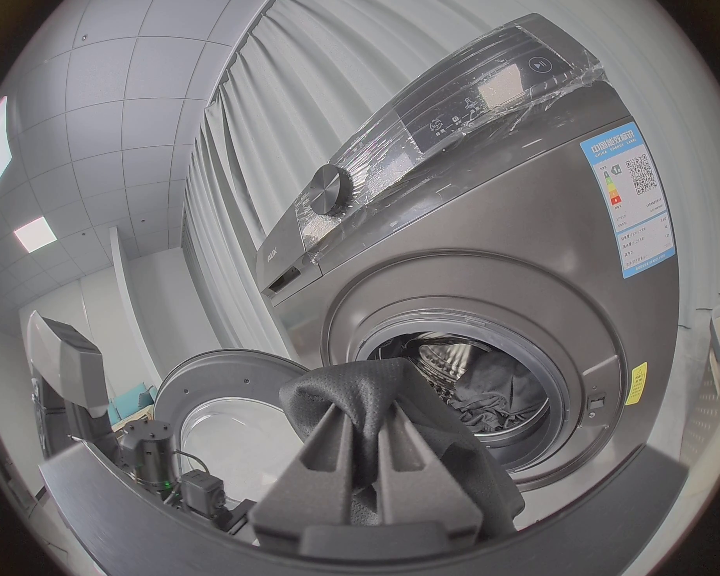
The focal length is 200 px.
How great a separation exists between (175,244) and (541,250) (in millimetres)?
4895

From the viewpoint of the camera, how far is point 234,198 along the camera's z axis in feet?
4.301

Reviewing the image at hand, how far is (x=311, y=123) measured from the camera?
2.675 feet

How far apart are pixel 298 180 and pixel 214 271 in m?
1.473

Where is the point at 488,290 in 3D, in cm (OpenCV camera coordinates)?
(12.2, 0.2, 17.3)

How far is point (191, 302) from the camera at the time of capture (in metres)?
3.100

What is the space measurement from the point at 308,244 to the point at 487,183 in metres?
0.220

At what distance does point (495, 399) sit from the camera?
329 mm

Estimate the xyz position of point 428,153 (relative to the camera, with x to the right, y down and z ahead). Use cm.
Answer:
(5.7, -11.2, 14.6)

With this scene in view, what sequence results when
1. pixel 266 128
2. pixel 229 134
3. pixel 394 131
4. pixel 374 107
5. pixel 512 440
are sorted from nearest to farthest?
pixel 394 131 < pixel 512 440 < pixel 374 107 < pixel 266 128 < pixel 229 134

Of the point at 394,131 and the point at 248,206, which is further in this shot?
the point at 248,206

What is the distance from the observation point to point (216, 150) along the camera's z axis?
126.1 centimetres

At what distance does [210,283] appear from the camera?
2043 millimetres

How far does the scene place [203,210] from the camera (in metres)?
1.610

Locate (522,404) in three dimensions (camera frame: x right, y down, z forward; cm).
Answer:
(30.3, 21.8, 28.2)

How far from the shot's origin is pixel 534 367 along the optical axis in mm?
156

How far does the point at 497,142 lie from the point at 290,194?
1.111m

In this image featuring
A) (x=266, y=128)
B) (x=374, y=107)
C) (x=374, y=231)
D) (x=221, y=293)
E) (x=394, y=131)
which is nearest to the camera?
(x=394, y=131)

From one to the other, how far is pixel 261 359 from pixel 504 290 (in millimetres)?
372

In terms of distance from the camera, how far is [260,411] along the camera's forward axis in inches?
12.25

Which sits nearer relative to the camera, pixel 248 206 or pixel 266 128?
pixel 266 128

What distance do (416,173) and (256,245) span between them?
1.355 meters

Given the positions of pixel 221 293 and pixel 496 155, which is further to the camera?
pixel 221 293
